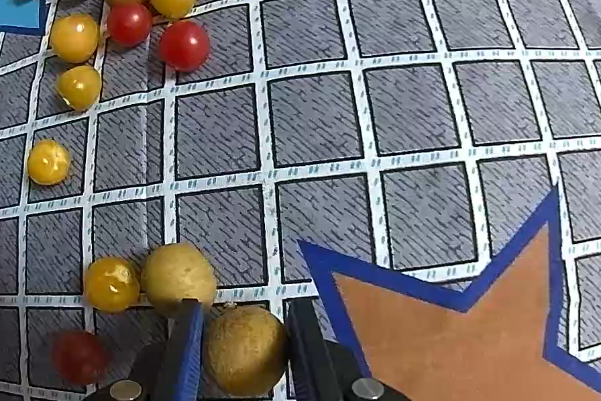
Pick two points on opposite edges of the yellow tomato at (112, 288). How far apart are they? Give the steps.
Actual span ≈ 2.1 cm
Endpoints: (112, 256), (112, 313)
Apparent span = 313 - 256 = 57 px
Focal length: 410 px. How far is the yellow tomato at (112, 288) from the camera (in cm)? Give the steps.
Depth = focal length * actual span / apparent span = 410 * 2.1 / 57 = 15.1 cm
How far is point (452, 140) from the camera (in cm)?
14.1
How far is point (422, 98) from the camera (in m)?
0.147
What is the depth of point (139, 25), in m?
0.167
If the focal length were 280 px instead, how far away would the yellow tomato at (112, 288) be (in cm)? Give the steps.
Depth = focal length * actual span / apparent span = 280 * 2.1 / 57 = 10.3 cm
